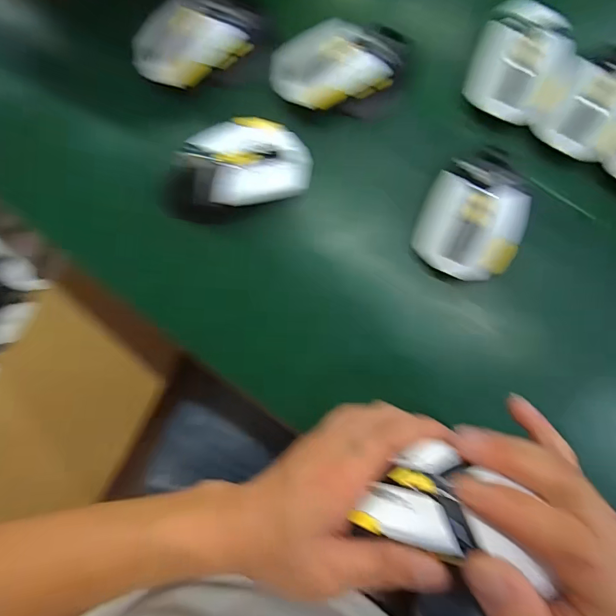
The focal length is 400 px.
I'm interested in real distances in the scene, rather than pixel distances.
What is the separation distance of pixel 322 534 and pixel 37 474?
402 millimetres

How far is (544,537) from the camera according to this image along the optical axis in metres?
0.187

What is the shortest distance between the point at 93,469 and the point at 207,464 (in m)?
0.152

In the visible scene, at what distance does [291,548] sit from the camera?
23.2 centimetres

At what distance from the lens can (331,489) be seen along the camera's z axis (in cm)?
23.8

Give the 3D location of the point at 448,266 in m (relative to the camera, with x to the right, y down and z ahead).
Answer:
(0.117, -0.034, 0.331)

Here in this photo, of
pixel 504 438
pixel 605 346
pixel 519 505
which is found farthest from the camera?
pixel 605 346

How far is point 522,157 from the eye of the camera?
0.358 metres

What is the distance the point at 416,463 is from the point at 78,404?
16.73 inches

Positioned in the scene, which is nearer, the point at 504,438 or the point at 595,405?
the point at 504,438

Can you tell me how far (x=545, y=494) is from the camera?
20.4 centimetres

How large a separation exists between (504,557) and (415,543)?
4.2 centimetres

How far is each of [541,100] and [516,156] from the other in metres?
0.046

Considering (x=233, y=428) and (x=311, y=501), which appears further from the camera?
(x=233, y=428)

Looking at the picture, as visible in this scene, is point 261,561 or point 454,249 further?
point 454,249

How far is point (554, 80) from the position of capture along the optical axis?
0.335 metres

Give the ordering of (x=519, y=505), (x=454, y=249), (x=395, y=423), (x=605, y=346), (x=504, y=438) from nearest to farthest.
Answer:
(x=519, y=505) → (x=504, y=438) → (x=395, y=423) → (x=454, y=249) → (x=605, y=346)

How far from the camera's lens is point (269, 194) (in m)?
0.337

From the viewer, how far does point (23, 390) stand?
1.528ft

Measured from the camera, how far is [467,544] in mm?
200

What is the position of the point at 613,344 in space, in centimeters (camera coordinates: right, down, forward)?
(30.9, 3.7, 40.3)

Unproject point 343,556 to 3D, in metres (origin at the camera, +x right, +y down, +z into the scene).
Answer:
(0.020, 0.142, 0.227)

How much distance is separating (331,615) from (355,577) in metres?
0.137
